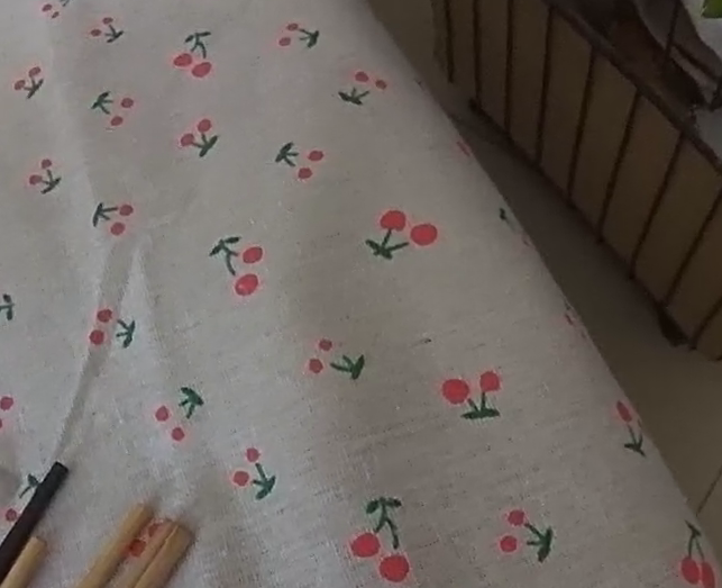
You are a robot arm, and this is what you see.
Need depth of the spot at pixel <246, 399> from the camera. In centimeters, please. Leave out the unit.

19.4

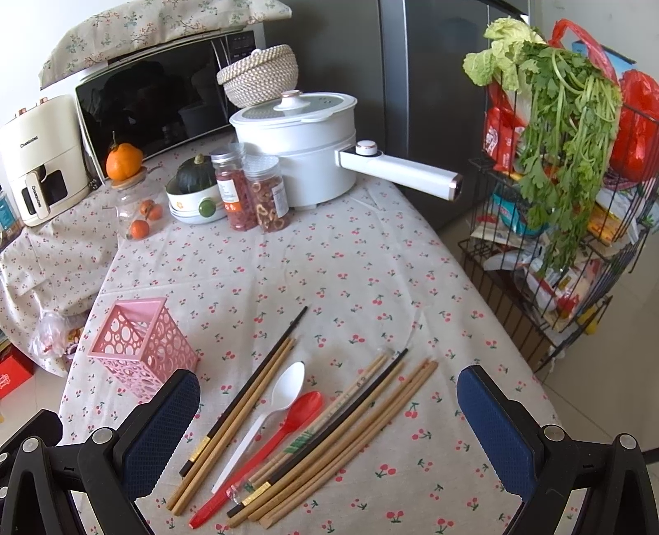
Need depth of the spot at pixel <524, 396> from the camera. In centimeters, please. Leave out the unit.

25.0

